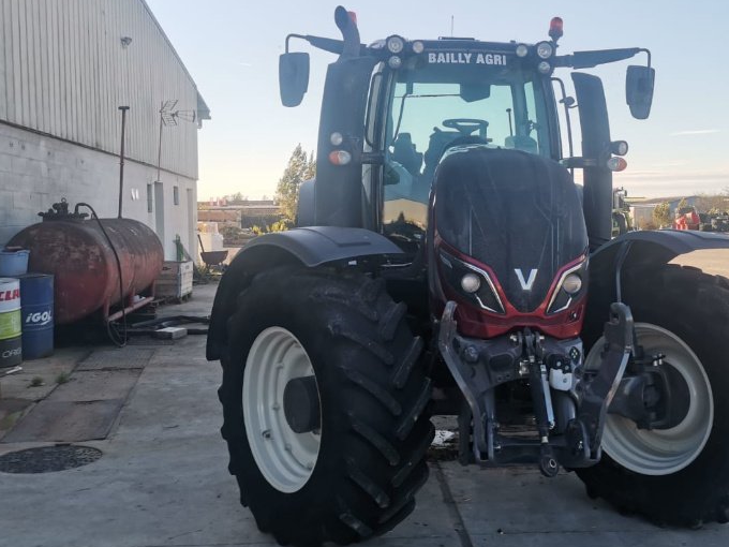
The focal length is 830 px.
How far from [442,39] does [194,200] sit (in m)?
22.6

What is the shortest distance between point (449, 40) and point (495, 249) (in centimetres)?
203

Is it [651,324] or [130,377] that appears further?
[130,377]

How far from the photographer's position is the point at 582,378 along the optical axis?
3.65m

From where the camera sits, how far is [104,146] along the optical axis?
1508 centimetres

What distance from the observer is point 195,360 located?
9153 millimetres

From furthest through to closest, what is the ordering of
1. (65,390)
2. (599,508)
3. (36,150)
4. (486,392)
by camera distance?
(36,150)
(65,390)
(599,508)
(486,392)

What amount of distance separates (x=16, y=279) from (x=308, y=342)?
20.8 ft

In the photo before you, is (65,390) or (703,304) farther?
(65,390)

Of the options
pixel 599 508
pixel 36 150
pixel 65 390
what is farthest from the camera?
pixel 36 150

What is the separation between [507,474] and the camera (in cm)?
501

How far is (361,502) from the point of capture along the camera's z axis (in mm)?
3584

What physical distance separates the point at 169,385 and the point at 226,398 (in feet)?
11.9

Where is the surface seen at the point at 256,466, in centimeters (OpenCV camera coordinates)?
(-53, 95, 421)

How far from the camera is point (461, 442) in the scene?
3.63 m

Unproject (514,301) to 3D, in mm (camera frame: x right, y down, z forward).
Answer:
(659, 125, 3631)

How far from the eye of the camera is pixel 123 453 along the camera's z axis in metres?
5.69

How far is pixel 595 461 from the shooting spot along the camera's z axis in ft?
11.6

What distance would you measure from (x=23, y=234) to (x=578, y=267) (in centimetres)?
768

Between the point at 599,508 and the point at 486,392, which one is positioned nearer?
the point at 486,392

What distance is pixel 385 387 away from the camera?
11.7 ft

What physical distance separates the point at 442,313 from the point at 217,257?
652 inches

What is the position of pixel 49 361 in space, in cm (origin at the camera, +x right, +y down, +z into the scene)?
(-331, 93, 917)
